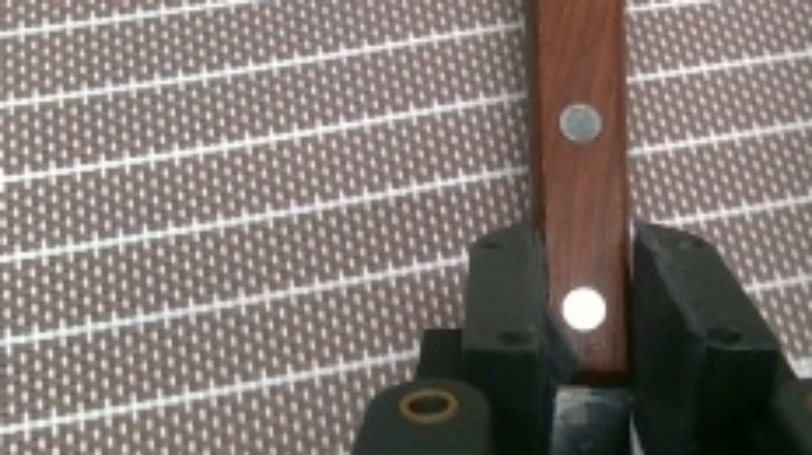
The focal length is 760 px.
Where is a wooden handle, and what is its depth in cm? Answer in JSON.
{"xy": [593, 187], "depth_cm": 9.9}
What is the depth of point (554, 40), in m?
0.10
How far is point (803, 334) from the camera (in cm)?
11.7
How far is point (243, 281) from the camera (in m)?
0.12
